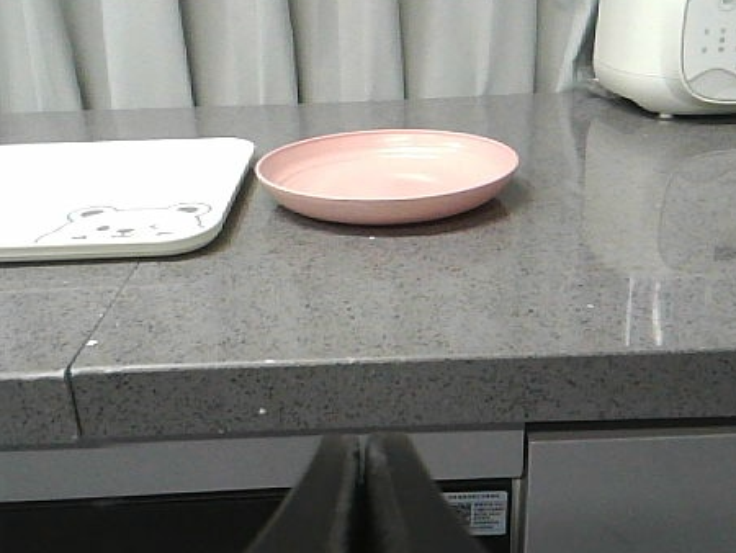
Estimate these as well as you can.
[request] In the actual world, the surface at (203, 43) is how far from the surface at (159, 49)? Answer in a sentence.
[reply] The straight-line distance between the surface at (203, 43) and the surface at (159, 49) is 5.3 centimetres.
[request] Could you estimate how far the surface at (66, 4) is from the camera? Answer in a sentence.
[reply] The surface at (66, 4) appears at a camera distance of 95.9 centimetres.
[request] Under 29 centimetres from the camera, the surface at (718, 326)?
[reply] no
